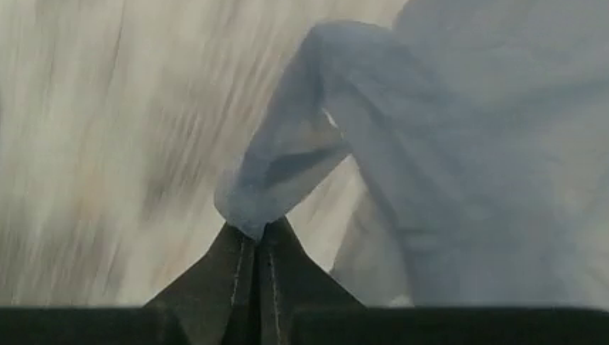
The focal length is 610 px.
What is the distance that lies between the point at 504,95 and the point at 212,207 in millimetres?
173

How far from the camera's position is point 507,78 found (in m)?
0.223

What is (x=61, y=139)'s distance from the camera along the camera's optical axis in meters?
0.327

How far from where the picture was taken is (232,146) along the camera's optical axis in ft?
1.142

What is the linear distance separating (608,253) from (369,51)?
0.117m

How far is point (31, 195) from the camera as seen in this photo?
1.033ft

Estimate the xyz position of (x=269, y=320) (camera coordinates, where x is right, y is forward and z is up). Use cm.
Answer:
(-0.5, 8.0, -1.9)

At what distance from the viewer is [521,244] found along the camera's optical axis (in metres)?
0.227

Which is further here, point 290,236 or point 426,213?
point 426,213

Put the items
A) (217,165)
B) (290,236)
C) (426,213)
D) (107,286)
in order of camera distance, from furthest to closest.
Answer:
(217,165) > (107,286) > (426,213) > (290,236)

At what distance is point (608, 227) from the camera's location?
0.234m

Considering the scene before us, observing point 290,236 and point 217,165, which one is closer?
point 290,236

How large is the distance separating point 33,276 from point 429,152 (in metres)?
0.209

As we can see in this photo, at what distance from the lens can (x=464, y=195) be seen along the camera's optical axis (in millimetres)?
222

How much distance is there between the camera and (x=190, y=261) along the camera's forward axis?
32.4cm

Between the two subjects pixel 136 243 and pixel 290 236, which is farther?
pixel 136 243

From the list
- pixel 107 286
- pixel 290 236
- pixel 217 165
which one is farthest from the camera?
pixel 217 165

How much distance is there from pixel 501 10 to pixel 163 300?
0.178m

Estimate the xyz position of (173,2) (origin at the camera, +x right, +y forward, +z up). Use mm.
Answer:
(-81, 367, 105)

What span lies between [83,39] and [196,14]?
69 millimetres

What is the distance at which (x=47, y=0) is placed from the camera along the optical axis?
0.348 metres

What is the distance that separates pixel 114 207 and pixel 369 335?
1.007ft

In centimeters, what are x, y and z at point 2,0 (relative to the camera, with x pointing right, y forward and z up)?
(-17.8, 34.2, 10.1)
